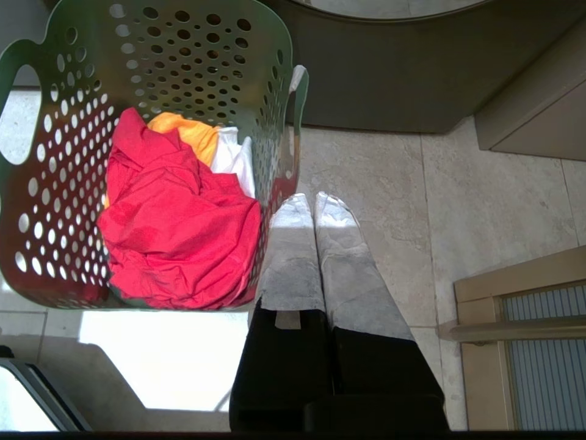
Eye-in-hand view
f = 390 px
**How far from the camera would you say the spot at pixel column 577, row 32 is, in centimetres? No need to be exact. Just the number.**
62

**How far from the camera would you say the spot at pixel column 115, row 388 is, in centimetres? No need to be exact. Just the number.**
57

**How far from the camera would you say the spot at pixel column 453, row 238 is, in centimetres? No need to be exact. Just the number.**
81

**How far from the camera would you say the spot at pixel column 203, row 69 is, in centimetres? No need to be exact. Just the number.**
60

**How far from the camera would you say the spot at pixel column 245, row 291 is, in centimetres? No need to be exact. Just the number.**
59

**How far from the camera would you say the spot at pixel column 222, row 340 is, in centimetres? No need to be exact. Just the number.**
62

